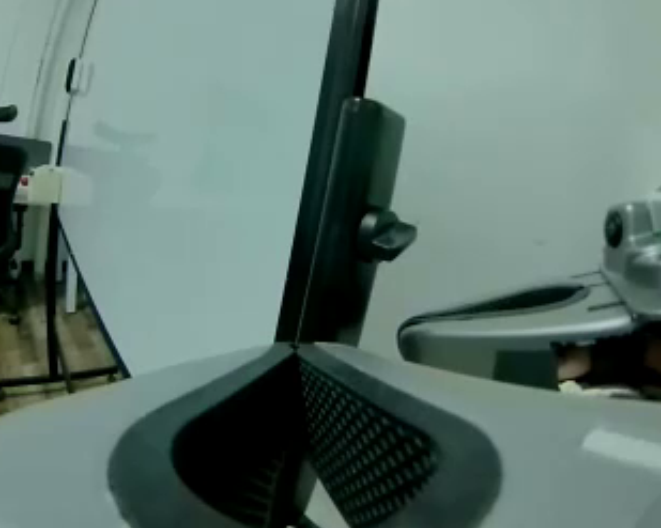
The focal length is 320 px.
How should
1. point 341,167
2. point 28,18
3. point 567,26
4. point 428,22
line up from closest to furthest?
point 341,167, point 567,26, point 428,22, point 28,18

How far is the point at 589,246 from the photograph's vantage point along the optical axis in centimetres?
51.5

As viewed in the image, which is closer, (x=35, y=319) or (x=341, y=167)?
(x=341, y=167)

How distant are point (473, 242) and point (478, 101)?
288 millimetres

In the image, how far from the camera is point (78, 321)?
1.662 m

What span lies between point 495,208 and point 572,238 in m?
0.154

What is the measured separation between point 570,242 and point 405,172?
0.359 meters

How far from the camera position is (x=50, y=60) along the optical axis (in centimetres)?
147.2

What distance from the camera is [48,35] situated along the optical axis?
1.385 m

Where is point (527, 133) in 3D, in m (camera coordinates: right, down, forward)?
(0.386, -0.233, 0.544)

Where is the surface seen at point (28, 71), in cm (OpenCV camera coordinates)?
(-207.5, -122.2, 139.1)

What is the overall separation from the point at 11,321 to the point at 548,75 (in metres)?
2.510

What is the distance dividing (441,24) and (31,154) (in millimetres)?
2231

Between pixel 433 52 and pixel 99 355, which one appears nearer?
pixel 433 52

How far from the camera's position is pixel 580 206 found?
51.3 centimetres

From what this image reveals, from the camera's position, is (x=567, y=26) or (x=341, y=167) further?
(x=567, y=26)

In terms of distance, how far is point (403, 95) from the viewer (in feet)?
2.185

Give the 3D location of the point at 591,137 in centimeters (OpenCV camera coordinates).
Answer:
(48.4, -20.3, 48.2)

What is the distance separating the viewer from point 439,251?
67.0 centimetres

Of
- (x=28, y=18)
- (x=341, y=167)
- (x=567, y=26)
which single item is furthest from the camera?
(x=28, y=18)

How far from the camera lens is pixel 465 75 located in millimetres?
585

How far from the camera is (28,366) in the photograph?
1207mm

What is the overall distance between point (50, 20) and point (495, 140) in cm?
282.1
